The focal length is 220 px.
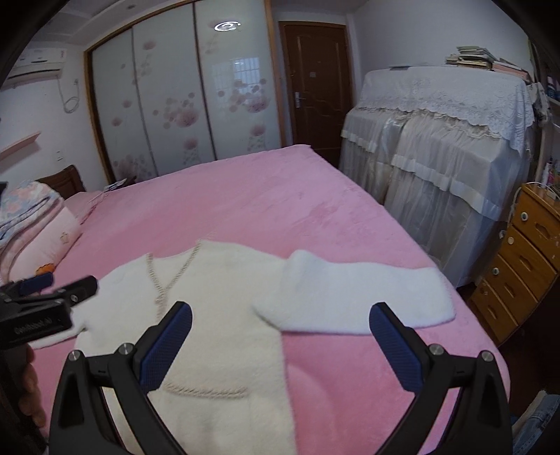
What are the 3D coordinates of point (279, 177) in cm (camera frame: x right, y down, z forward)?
(-0.8, -28.8, 93.9)

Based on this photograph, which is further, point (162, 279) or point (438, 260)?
point (438, 260)

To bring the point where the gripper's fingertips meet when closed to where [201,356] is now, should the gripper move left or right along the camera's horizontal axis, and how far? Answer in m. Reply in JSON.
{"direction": "left", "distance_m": 0.139}

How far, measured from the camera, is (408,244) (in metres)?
0.48

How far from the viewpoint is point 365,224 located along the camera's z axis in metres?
0.57

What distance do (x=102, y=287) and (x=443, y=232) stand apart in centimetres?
139.3

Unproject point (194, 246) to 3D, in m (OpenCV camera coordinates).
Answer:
(-0.239, 0.015, 0.560)

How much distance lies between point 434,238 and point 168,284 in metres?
1.16

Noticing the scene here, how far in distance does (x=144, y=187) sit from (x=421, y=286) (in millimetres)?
1606

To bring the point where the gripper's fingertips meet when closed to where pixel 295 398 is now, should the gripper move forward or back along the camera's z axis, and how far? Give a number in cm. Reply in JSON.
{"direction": "forward", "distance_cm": 12.4}

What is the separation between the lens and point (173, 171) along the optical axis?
200.8 centimetres

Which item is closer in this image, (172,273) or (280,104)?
(172,273)

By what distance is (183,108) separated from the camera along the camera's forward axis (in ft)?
5.41

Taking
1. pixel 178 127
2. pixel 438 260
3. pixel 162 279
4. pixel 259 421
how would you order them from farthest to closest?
pixel 178 127, pixel 438 260, pixel 162 279, pixel 259 421

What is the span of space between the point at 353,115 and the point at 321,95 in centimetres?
109.3

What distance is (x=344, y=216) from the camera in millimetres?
616

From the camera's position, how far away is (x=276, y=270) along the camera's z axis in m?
0.46

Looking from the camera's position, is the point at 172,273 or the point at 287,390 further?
the point at 172,273

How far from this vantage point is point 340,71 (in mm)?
2044

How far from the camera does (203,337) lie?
347 millimetres

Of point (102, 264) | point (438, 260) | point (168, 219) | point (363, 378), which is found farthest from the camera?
point (438, 260)

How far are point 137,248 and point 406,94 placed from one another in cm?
164.8

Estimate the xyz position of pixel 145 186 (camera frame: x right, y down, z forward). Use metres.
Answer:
(-0.954, -0.391, 1.261)

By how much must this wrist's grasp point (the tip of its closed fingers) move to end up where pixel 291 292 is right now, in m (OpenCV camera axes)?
(0.018, 0.061, 0.272)

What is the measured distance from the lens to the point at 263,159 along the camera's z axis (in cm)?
124.8

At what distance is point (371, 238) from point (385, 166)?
2.922 ft

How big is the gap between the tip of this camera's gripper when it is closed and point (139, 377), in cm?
9.3
